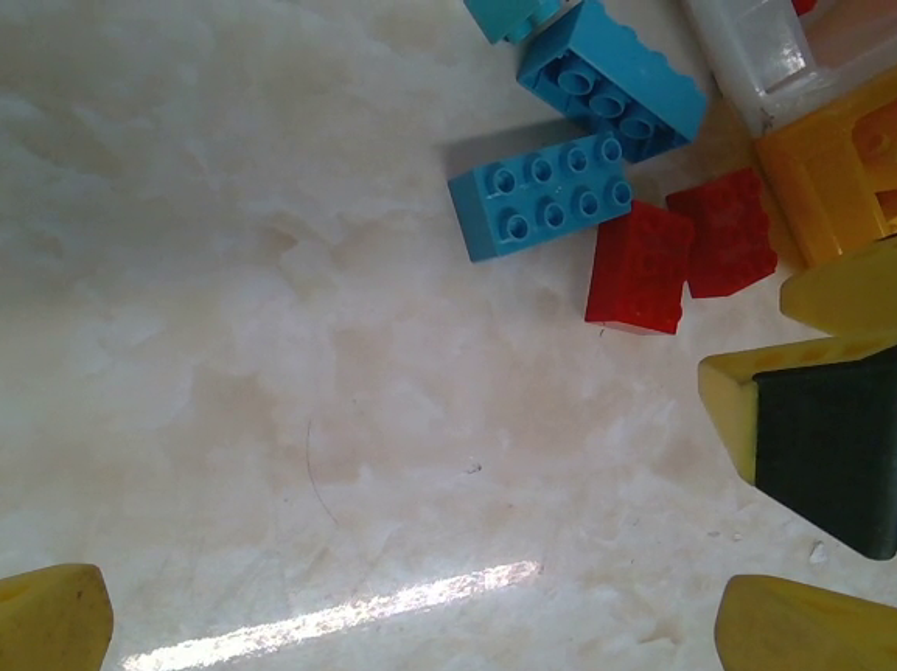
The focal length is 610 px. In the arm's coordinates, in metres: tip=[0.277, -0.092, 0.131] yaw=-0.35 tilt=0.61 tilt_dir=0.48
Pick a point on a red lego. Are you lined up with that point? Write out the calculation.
Red lego: pixel (642, 247)
Going straight down, the gripper lands at: (260, 474)
Offset right in the image ~ 0.143 m
Offset up in the image ~ 0.082 m
Image right, in the arm's axes = (cos(yaw), sin(yaw)) = (cos(-0.35), sin(-0.35)) = (0.939, -0.343)
Image up, in the arm's axes = (-sin(yaw), cos(yaw)) = (0.343, 0.939)
Move = offset right * image right + offset up * image up = 0.143 * (0.939, -0.343) + 0.082 * (0.343, 0.939) = (0.162, 0.028) m
Goal = tip + move = (0.277, -0.092) + (0.162, 0.028) = (0.439, -0.064) m
Distance to move = sqrt(0.162**2 + 0.028**2) = 0.164 m
Lined up (within 0.02 m)? 0.164 >= 0.02, so no
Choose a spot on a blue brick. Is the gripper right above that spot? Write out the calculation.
Blue brick: pixel (586, 66)
Going straight down, the gripper lands at: (260, 474)
Offset right in the image ~ 0.107 m
Offset up in the image ~ 0.141 m
Image right, in the arm's axes = (cos(yaw), sin(yaw)) = (cos(-0.35), sin(-0.35)) = (0.939, -0.343)
Image up, in the arm's axes = (-sin(yaw), cos(yaw)) = (0.343, 0.939)
Move = offset right * image right + offset up * image up = 0.107 * (0.939, -0.343) + 0.141 * (0.343, 0.939) = (0.149, 0.096) m
Goal = tip + move = (0.277, -0.092) + (0.149, 0.096) = (0.426, 0.004) m
Distance to move = sqrt(0.149**2 + 0.096**2) = 0.177 m
Lined up (within 0.02 m)? 0.177 >= 0.02, so no
